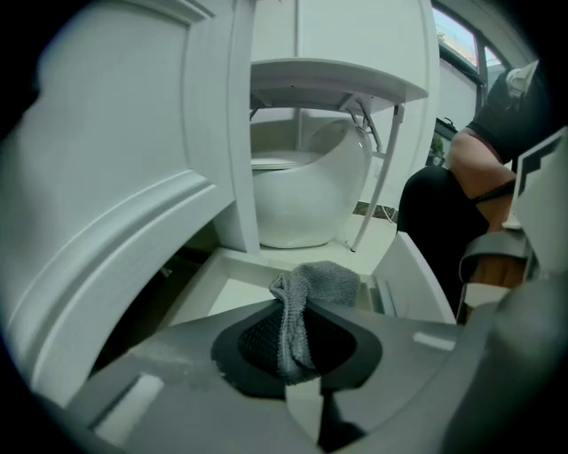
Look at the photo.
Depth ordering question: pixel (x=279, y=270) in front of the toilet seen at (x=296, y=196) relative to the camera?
Yep
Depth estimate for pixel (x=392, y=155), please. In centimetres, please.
40.3 centimetres
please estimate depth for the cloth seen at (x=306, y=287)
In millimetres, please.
109 millimetres
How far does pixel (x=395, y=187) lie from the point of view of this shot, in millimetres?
942 millimetres
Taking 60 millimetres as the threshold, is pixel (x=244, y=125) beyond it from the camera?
Yep
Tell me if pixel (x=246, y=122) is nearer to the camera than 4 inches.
Nope
